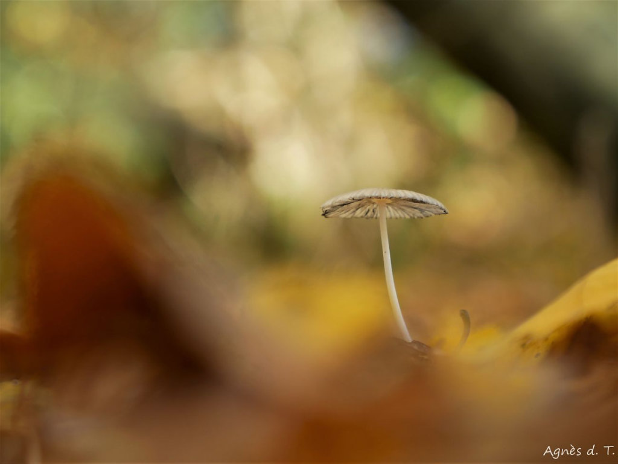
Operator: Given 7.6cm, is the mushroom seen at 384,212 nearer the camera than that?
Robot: No
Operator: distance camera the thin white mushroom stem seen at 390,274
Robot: 17.9cm
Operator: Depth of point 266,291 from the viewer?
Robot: 19.6cm
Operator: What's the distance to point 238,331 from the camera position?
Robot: 16.9cm
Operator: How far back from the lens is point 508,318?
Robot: 18.6cm
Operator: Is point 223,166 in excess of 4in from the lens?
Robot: Yes
